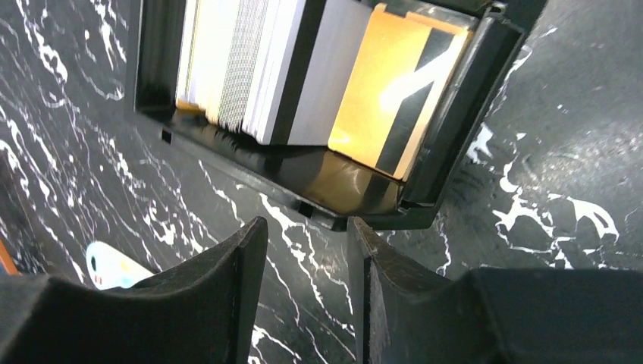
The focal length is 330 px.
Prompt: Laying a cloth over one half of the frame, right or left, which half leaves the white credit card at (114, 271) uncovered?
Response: right

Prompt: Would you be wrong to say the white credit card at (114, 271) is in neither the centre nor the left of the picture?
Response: yes

